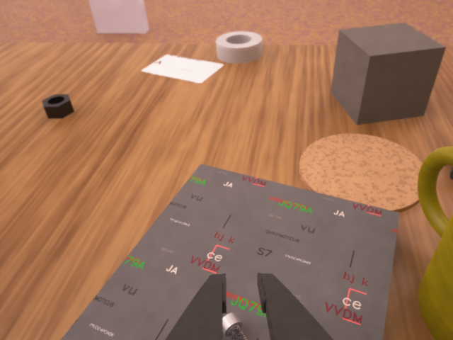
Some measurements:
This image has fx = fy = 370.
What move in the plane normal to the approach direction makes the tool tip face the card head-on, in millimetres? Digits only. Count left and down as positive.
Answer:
(55, -98)
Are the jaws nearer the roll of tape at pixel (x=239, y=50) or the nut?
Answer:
nut
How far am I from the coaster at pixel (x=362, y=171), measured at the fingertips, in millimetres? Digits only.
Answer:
161
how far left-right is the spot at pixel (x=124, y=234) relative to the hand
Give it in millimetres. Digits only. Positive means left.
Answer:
73
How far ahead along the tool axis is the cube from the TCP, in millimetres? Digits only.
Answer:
171
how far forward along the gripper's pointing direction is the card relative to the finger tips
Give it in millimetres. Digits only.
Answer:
319
